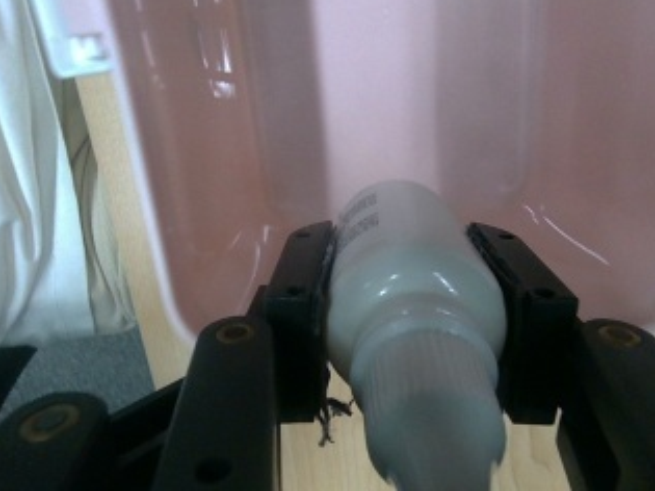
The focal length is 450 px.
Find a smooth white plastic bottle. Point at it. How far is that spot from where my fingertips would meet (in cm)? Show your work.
Where the fingertips would meet: pixel (390, 267), depth ~ 11.2 cm
Smooth white plastic bottle: pixel (418, 308), depth ~ 7.0 cm
Forward = object depth - fingertip depth = 7.0 - 11.2 = -4.2 cm
Right of the fingertips ~ 0.1 cm
Down from the fingertips ~ 0.4 cm
Straight-line distance = sqrt(forward**2 + right**2 + down**2) = sqrt((-4.2)**2 + 0.1**2 + 0.4**2) = 4.2 cm
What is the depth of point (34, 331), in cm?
31.6
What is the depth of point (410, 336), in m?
0.067
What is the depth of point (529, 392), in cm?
7.9
